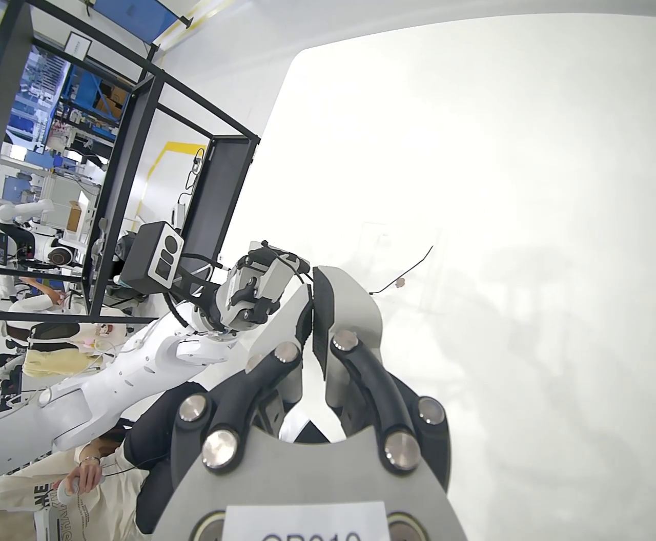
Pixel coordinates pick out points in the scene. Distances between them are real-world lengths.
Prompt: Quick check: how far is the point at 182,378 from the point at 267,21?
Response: The distance separating the point at 182,378 and the point at 267,21 is roughly 283.2cm.

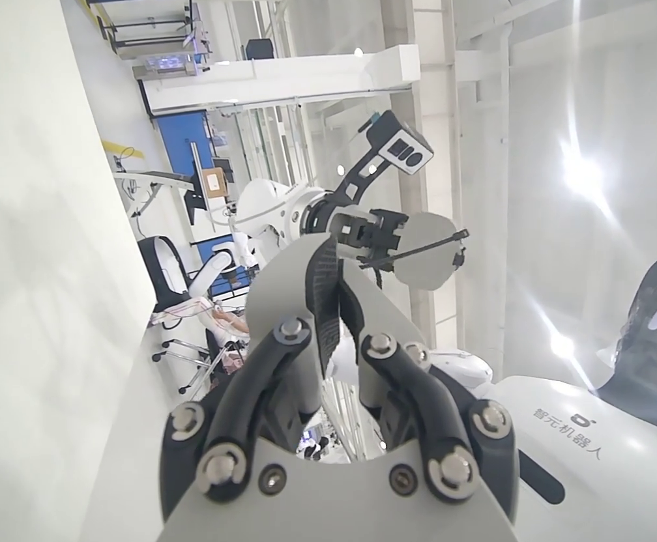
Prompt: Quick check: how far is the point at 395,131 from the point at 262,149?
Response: The distance separating the point at 395,131 and the point at 262,149 is roughly 612.2cm.

